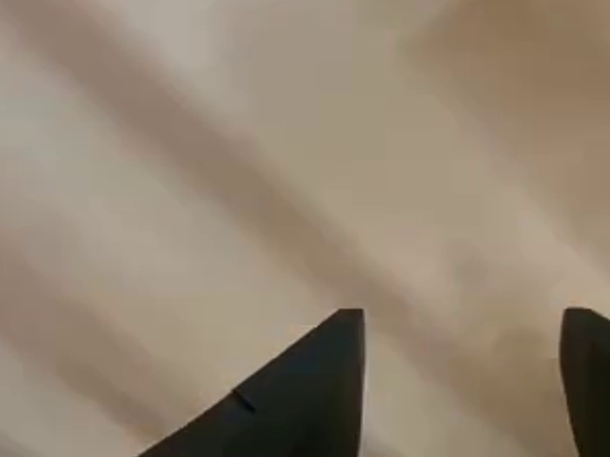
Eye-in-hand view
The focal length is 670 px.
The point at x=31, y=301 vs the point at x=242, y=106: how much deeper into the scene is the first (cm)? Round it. 4
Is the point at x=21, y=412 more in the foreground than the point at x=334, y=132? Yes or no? No.
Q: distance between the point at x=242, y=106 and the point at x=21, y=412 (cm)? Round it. 13
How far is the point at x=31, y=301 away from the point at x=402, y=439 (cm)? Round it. 12
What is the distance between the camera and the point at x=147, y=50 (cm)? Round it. 17
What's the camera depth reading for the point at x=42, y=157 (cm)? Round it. 19
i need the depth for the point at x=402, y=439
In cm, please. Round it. 21
